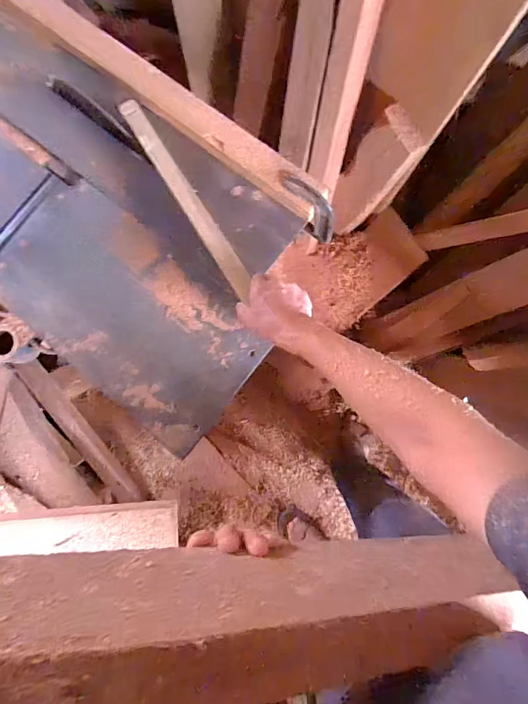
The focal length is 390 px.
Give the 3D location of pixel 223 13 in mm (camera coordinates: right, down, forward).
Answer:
(-97, -815, 908)

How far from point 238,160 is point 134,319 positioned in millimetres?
320

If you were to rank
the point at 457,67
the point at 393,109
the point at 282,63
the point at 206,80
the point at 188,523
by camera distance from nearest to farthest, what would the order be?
the point at 457,67, the point at 393,109, the point at 282,63, the point at 206,80, the point at 188,523

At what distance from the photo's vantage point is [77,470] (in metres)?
1.149

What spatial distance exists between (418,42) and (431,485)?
2.499 ft

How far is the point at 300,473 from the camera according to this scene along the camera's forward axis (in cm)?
127.8

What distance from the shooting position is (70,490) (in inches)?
44.33

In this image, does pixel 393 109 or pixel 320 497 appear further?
pixel 320 497

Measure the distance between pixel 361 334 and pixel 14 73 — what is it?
39.01 inches

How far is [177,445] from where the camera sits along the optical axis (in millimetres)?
638

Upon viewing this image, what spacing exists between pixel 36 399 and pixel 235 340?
73.8cm

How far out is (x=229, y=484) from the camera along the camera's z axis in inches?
49.57

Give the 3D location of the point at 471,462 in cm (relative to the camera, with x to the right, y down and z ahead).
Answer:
(16.1, 8.6, 30.3)

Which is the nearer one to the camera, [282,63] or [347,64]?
[347,64]

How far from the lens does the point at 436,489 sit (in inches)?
12.63

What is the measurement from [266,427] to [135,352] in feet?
2.367

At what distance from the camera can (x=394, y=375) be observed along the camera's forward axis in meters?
0.367

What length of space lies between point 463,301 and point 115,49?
36.14 inches

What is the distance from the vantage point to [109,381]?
2.172 ft

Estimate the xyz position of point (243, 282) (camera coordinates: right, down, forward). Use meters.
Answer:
(-0.032, -0.110, 0.612)

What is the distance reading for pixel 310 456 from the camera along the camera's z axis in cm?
128.6

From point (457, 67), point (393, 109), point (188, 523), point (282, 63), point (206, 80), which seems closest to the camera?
point (457, 67)
